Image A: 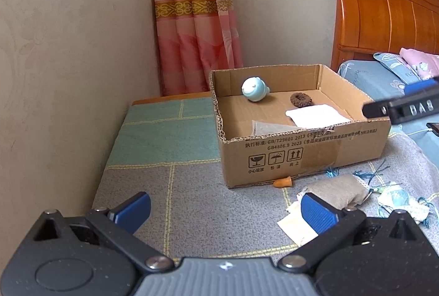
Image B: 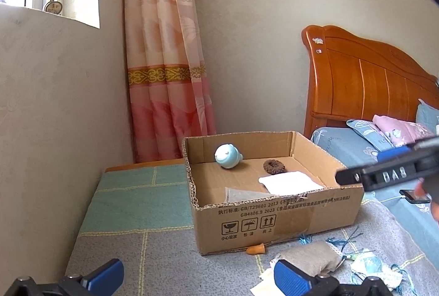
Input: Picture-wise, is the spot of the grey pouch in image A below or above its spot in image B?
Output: above
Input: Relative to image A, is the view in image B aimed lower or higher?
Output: higher
